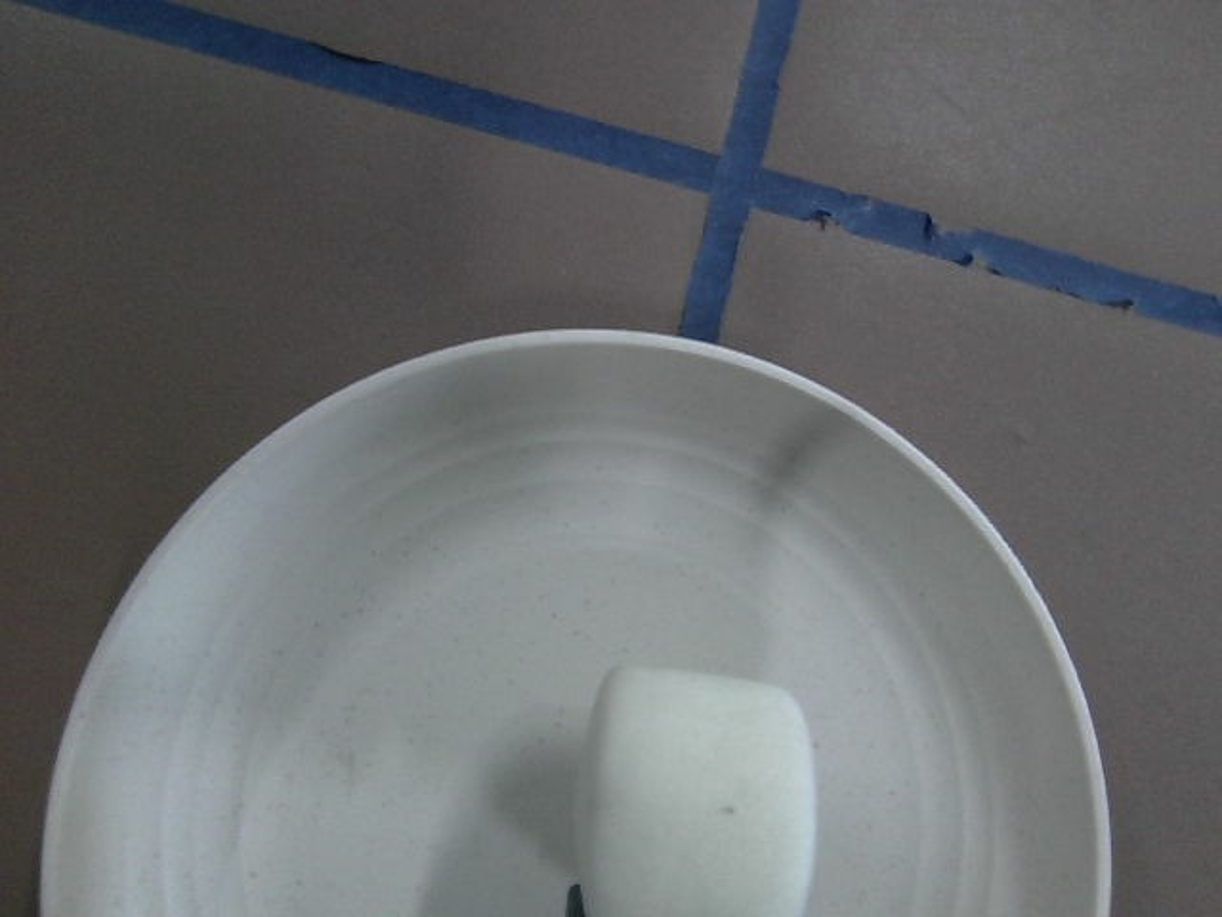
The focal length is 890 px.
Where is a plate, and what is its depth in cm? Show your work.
Pixel: (289, 631)
Opposite edges: (109, 623), (1053, 623)
Span in the image = 1053 - 109 = 944 px
Real span ≈ 18.3 cm
Distance from the camera = focal length · real span / span in the image = 890 · 18.3 / 944 = 17.3 cm
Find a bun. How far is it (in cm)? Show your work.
Pixel: (699, 786)
Opposite edges: (579, 791), (816, 791)
Span in the image = 816 - 579 = 237 px
Real span ≈ 3.7 cm
Distance from the camera = focal length · real span / span in the image = 890 · 3.7 / 237 = 13.9 cm
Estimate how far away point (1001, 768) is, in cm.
18.8
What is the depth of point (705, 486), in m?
0.194
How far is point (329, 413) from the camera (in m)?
0.170
